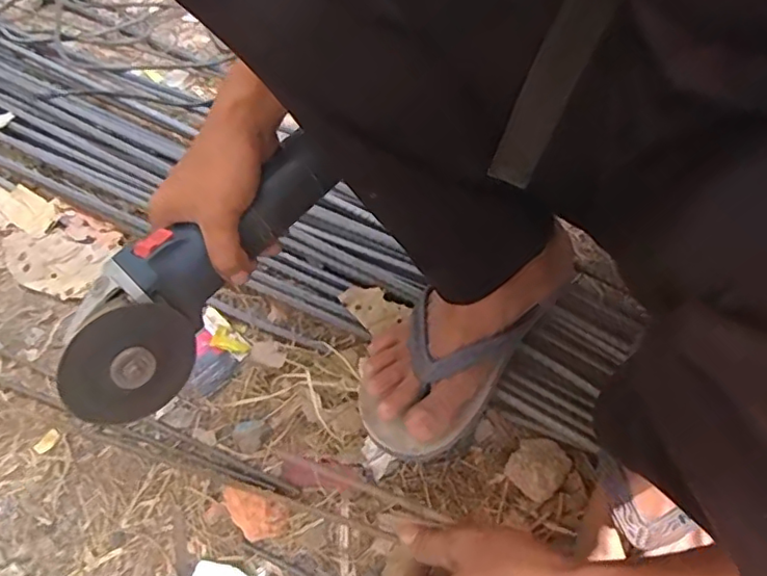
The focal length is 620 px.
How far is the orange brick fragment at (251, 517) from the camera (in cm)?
48.7
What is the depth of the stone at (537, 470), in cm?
50.2
